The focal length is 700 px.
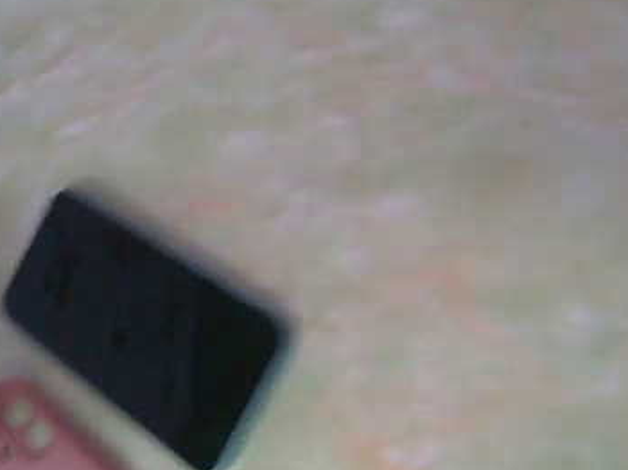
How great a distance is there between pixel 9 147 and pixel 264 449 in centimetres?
22.0

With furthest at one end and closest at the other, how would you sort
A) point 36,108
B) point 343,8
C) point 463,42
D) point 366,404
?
point 36,108 > point 343,8 > point 463,42 > point 366,404

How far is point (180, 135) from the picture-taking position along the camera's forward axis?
0.328 metres

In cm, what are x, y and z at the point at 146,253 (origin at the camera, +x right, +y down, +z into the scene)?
(-7.2, 0.9, 30.6)

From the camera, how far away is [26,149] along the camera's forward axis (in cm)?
37.1

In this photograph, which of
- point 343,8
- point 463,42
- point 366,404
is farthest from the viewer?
point 343,8

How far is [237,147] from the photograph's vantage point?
311mm

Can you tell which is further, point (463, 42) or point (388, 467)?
point (463, 42)

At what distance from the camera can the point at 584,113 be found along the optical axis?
249 millimetres

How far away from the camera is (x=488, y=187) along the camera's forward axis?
256 mm

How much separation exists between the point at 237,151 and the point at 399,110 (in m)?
0.074

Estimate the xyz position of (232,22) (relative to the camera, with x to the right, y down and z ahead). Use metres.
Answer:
(-0.037, -0.097, 0.332)

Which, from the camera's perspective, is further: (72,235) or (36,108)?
(36,108)

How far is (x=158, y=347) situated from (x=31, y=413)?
8.1 centimetres

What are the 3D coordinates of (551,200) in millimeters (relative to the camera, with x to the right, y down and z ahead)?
(84, -12, 245)

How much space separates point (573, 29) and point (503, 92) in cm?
3.3

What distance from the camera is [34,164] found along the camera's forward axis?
36.5cm

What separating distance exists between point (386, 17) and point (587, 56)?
0.084 m

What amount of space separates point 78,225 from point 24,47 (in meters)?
0.127

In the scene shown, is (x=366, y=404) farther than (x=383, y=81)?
No

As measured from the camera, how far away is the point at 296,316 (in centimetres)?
27.6

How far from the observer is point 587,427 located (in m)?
0.218

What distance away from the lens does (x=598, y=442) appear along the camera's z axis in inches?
8.50
